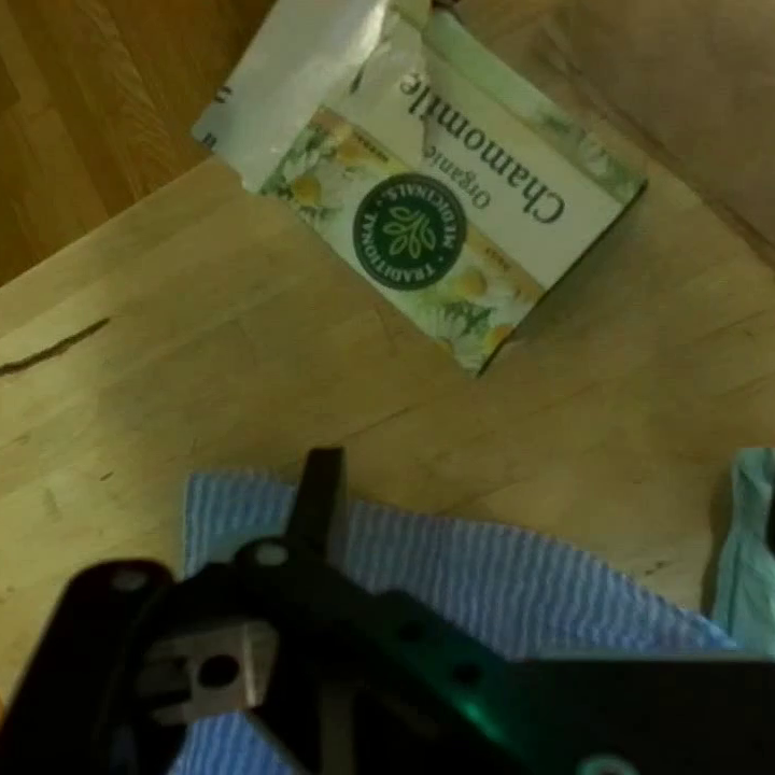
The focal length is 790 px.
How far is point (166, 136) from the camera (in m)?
1.351
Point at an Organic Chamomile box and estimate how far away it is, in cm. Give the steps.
Location: (374, 122)
Edges: (332, 245), (493, 56)
Apparent span = √((493 - 332)² + (245 - 56)²) = 248 px
Actual span ≈ 6.5 cm
Distance = focal length · actual span / apparent span = 790 · 6.5 / 248 = 20.7 cm
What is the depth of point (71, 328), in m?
0.376
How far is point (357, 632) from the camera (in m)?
0.090
